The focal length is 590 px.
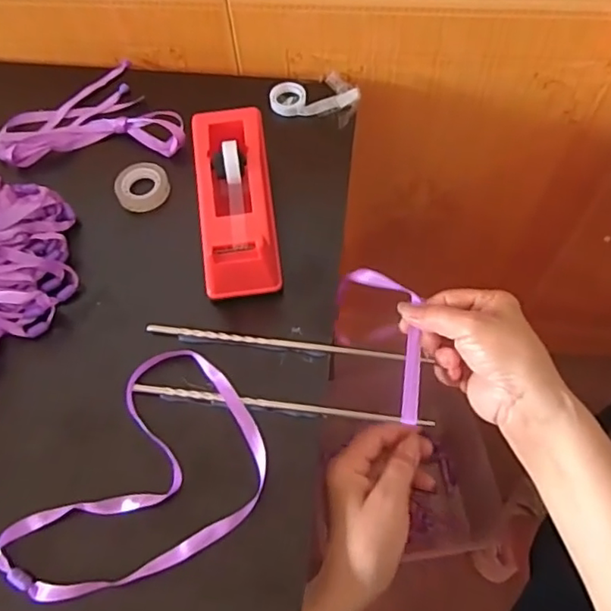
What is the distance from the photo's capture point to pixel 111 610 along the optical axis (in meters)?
0.446

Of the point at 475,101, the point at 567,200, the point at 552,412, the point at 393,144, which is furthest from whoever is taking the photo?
the point at 567,200

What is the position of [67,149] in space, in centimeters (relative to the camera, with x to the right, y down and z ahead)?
(-23.9, -15.9, 57.6)

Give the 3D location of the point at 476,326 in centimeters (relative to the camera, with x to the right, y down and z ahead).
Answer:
(11.8, 1.2, 41.3)

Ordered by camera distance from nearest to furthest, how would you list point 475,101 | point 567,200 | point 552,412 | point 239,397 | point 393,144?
point 552,412 < point 239,397 < point 475,101 < point 393,144 < point 567,200

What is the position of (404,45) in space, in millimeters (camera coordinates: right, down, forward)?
(102, -269, 582)

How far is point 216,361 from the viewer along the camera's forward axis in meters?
0.463

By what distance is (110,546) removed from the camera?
0.409 metres

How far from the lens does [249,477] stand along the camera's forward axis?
0.425 meters

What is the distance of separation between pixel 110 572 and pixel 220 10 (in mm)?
498

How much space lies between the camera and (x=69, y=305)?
0.497 meters

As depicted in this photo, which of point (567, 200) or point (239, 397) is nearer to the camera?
point (239, 397)

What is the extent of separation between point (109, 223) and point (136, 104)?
5.44 inches

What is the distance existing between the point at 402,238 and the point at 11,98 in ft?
1.870

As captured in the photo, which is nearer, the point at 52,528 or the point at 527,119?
the point at 52,528

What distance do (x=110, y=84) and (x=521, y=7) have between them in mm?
424

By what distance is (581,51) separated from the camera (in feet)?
1.861

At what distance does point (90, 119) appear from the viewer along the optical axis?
23.34 inches

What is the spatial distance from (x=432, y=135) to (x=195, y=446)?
1.542ft

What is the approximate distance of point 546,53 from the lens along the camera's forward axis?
1.877ft

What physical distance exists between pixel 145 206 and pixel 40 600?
1.026ft

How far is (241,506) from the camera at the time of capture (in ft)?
1.363

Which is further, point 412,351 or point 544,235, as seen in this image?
point 544,235
